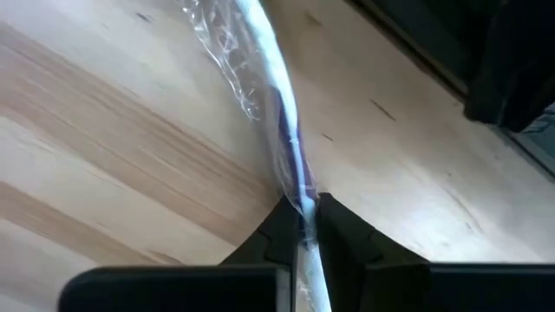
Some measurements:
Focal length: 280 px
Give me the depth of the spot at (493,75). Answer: ~3.2 in
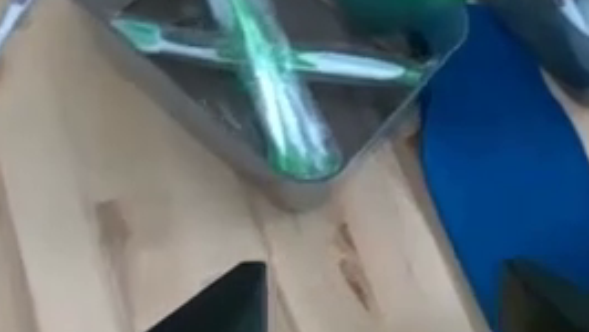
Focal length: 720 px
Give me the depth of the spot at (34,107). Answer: ~17.2 in
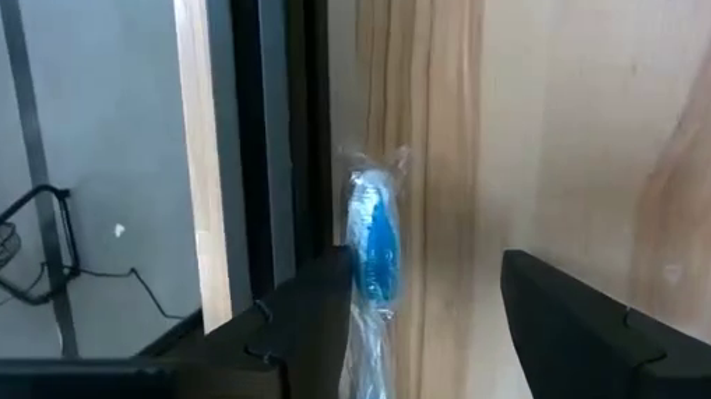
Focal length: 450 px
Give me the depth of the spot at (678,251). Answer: ~3.6 in
